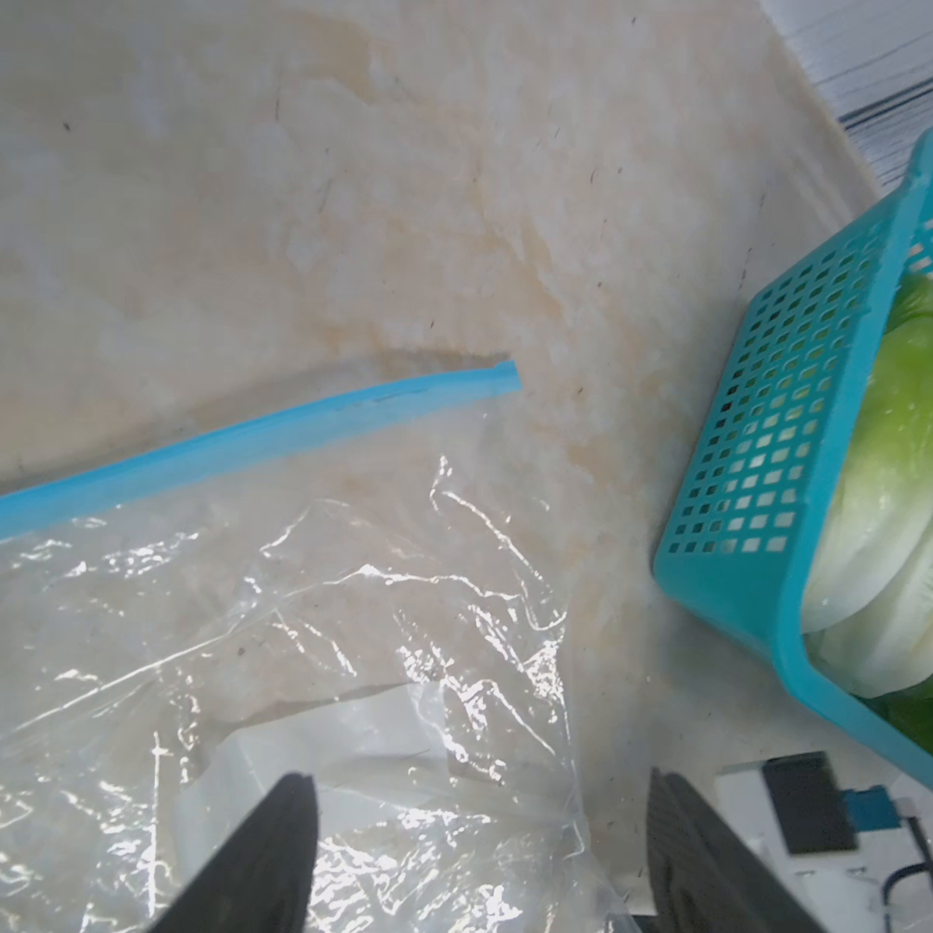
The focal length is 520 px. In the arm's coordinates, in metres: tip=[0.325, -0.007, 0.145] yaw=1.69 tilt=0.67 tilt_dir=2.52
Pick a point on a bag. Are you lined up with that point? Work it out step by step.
Bag: at (184, 603)
Spot straight below the gripper: (313, 631)
Gap right in the image: about -0.046 m
Gap up in the image: about 0.015 m
Image right, in the arm's axes = (cos(yaw), sin(yaw)) = (cos(1.69), sin(1.69)) = (-0.119, 0.993)
Image up, in the arm's axes = (-sin(yaw), cos(yaw)) = (-0.993, -0.119)
Move = gap right * image right + gap up * image up = -0.046 * (-0.119, 0.993) + 0.015 * (-0.993, -0.119) = (-0.009, -0.047) m
New position = tip + move = (0.325, -0.007) + (-0.009, -0.047) = (0.316, -0.054) m
Distance to move = sqrt((-0.009)^2 + (-0.047)^2) = 0.048 m
Lined up (within 0.02 m)? 0.048 >= 0.02, so no
